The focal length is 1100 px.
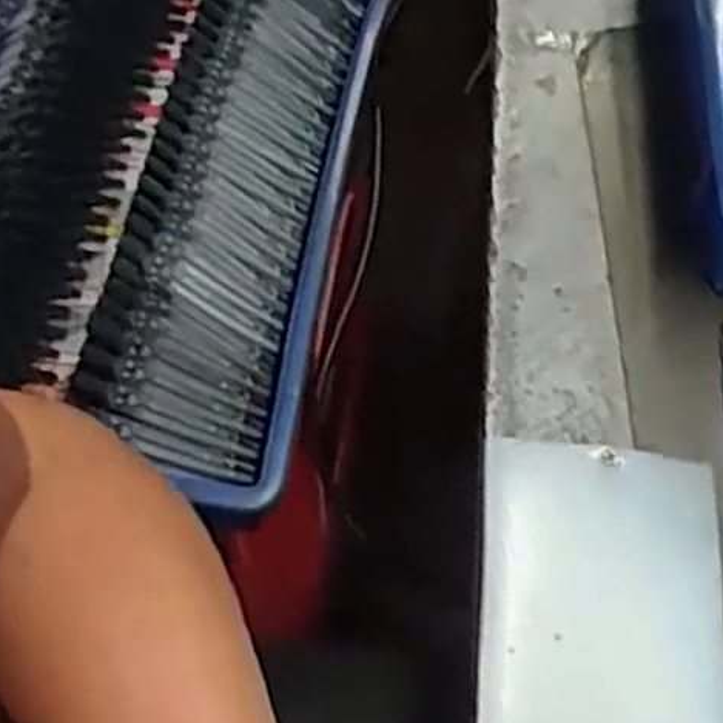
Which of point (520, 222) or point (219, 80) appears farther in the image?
point (219, 80)

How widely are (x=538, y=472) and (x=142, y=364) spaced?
216mm

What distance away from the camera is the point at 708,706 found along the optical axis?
40.7 cm

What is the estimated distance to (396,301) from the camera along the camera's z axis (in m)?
1.410

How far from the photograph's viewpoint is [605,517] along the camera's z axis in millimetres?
437

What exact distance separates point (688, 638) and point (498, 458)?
0.328 feet

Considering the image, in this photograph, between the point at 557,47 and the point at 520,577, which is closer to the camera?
the point at 520,577

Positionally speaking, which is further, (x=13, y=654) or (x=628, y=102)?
(x=628, y=102)

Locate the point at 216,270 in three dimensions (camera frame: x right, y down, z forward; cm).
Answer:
(-8.0, -5.0, 61.1)

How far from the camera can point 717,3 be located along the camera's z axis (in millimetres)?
478

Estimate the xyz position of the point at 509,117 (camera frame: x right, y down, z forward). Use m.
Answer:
(0.072, -0.118, 0.545)

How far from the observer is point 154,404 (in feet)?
1.817

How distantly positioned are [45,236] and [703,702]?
0.423m

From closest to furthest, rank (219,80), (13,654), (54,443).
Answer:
(13,654)
(54,443)
(219,80)

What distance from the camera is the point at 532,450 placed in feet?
1.477

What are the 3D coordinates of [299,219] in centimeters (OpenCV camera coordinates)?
(-3.7, -8.5, 66.5)

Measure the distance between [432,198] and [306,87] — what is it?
0.597 meters

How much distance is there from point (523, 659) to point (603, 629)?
0.035 m

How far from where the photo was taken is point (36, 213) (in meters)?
0.613

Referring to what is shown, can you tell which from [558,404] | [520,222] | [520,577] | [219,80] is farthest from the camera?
[219,80]

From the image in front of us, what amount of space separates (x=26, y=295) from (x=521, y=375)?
0.932 feet

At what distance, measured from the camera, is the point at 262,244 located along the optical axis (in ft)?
2.110

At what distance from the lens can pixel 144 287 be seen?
572mm
